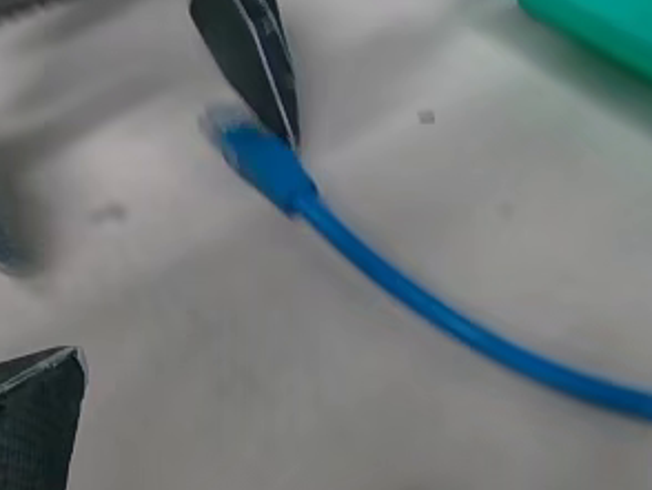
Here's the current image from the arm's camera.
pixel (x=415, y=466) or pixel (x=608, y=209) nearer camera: pixel (x=415, y=466)
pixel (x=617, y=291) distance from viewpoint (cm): 17.9
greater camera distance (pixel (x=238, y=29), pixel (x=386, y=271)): pixel (x=238, y=29)
